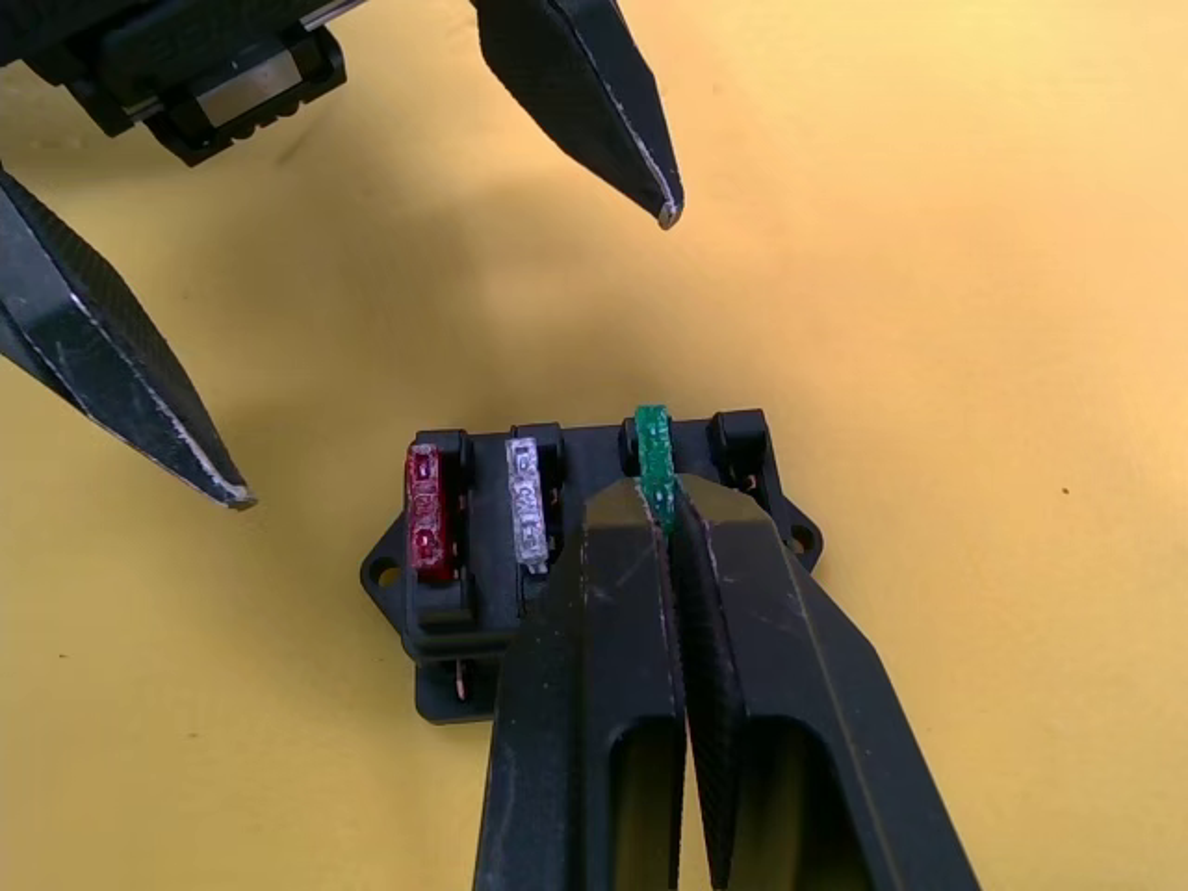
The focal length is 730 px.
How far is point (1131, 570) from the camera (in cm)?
13.5
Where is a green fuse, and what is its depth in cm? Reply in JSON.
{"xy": [658, 477], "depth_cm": 10.2}
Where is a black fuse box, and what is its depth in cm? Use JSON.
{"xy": [455, 626], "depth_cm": 11.8}
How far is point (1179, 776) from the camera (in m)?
0.120
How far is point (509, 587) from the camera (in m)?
0.123
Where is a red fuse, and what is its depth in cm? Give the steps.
Location: (431, 542)
Edges: (430, 446), (430, 581)
Size in pixels = 581 - 446 = 135 px
Physical size ~ 2.3 cm
Distance = focal length * physical size / size in pixels = 730 * 2.3 / 135 = 12.4 cm
